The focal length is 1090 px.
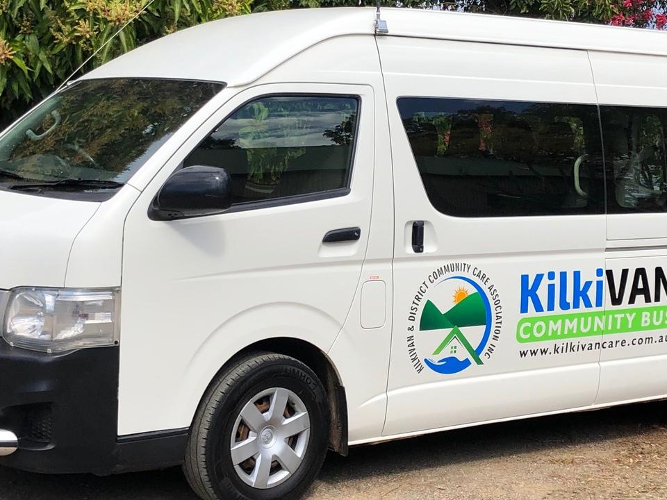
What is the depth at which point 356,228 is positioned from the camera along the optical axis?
208 inches

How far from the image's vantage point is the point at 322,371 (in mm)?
5443

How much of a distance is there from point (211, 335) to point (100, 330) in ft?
1.75

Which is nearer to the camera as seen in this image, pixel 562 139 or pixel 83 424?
pixel 83 424

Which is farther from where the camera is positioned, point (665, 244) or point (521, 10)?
point (521, 10)

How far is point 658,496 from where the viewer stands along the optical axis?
571 cm

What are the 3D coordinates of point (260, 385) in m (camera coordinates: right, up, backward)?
(-0.34, -0.63, -5.08)

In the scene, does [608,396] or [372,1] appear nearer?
[608,396]

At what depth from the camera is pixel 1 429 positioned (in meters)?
4.58

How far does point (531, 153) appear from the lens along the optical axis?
6.05m

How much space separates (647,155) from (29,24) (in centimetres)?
386

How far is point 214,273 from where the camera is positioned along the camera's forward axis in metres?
4.87

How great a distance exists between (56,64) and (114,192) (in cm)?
248

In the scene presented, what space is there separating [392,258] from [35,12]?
2910 mm

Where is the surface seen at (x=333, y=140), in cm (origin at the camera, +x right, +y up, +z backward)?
(0, 54, -535)

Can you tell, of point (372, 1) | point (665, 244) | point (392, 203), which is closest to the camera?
point (392, 203)

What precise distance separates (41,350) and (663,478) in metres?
3.52

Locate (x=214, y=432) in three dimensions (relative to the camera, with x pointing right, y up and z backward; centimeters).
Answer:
(-54, -83, -495)

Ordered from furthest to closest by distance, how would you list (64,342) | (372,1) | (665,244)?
1. (372,1)
2. (665,244)
3. (64,342)

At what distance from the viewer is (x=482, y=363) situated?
5.80 m

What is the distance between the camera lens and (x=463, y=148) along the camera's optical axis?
5764 millimetres

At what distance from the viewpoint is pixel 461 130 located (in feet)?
18.9

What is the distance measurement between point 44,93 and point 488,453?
3618 millimetres
